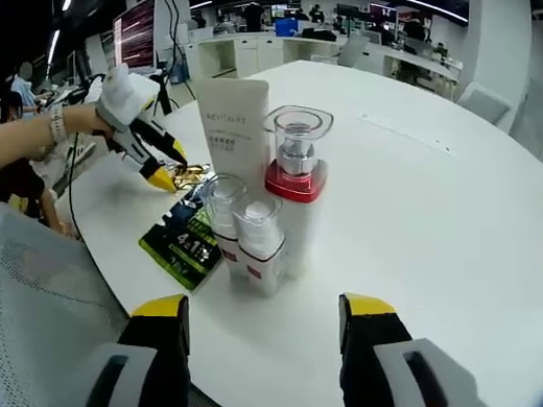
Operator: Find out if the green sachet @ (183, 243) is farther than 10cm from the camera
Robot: yes
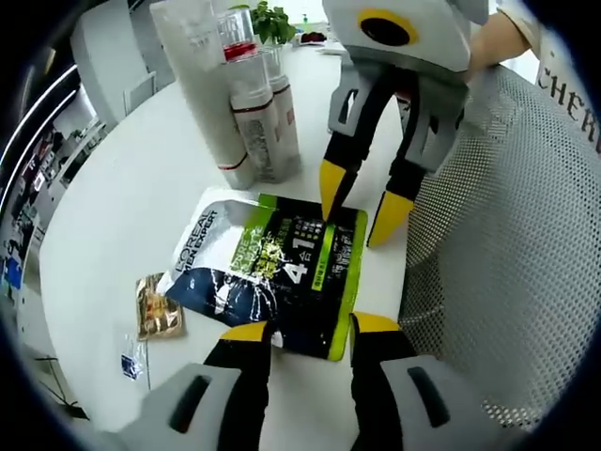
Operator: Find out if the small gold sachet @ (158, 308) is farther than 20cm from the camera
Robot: no
